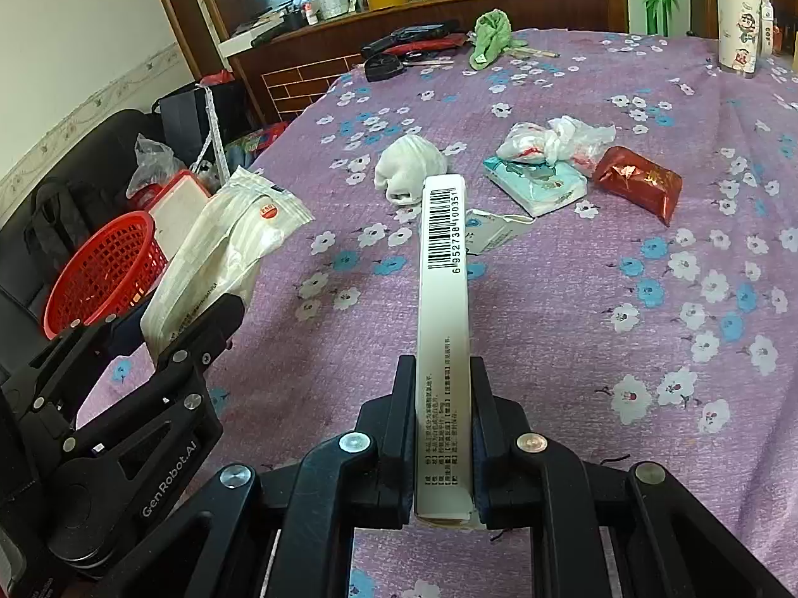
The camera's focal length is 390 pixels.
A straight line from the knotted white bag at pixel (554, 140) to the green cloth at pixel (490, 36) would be thirty-nine centimetres long.
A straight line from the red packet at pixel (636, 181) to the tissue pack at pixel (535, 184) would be eight centimetres long.
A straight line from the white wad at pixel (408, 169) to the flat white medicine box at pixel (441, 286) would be twenty centimetres long.
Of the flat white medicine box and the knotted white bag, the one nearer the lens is the flat white medicine box.
